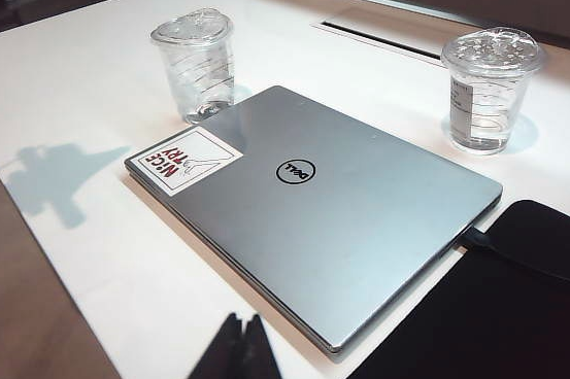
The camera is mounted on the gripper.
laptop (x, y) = x=316, y=205
